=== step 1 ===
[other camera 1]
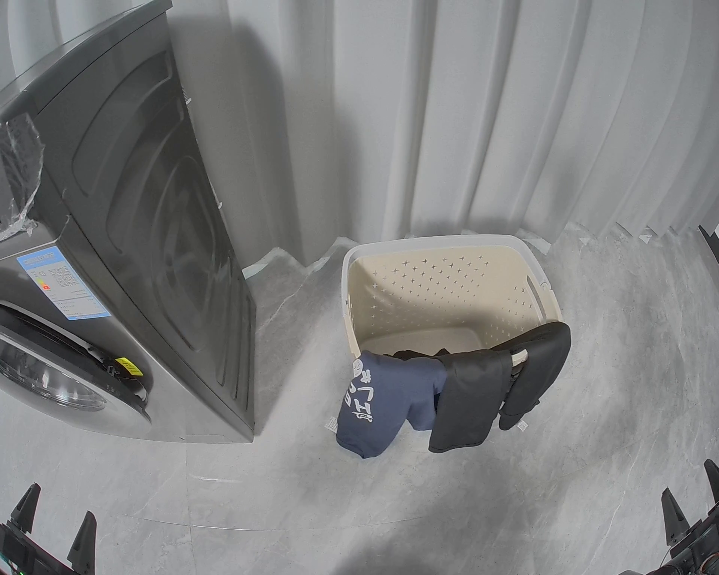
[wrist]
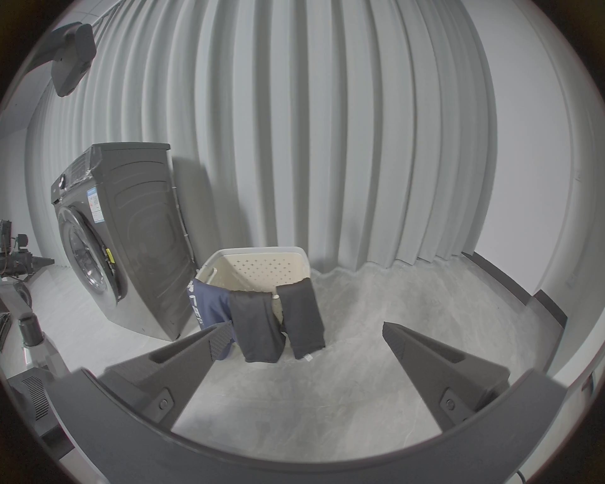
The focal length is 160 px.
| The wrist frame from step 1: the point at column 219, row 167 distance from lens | 0.748 meters. |
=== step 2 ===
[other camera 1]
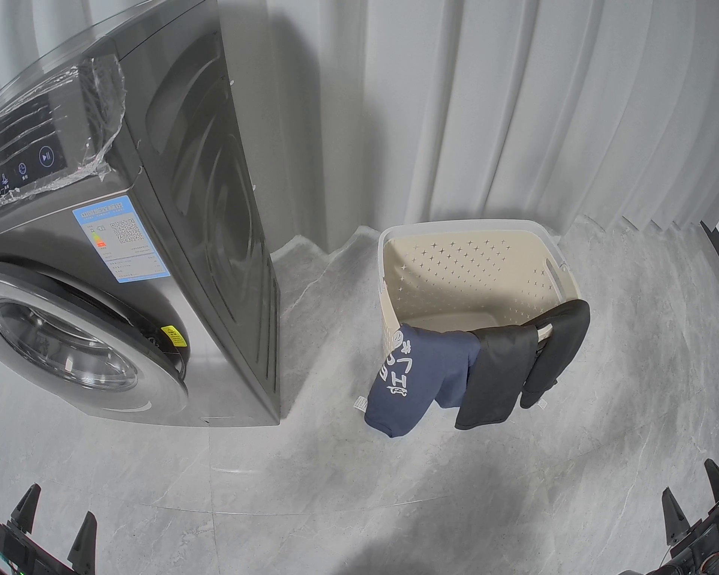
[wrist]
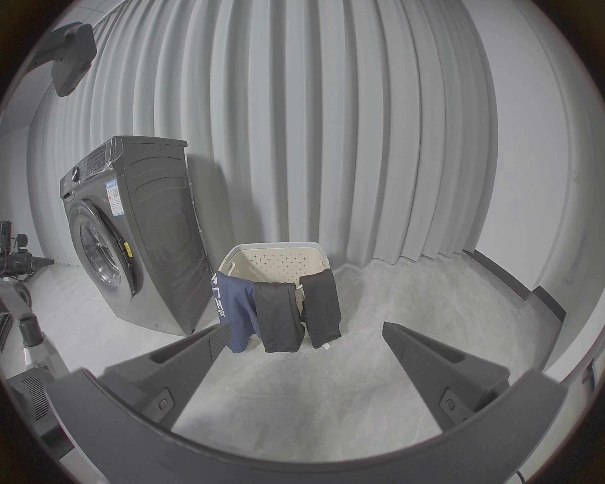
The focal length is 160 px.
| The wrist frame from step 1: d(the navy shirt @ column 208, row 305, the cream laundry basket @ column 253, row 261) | 0.290 meters. |
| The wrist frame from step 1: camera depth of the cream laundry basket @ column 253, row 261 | 0.689 meters. |
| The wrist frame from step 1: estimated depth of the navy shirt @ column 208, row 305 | 0.426 meters. |
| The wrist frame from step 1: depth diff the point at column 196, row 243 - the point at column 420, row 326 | 0.248 meters. |
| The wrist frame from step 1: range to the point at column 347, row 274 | 1.072 meters. |
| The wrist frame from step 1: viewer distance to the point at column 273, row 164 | 0.818 meters. |
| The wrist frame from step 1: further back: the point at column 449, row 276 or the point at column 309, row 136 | The point at column 449, row 276. |
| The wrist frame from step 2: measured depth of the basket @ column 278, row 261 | 0.741 meters. |
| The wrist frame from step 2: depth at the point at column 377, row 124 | 0.723 meters. |
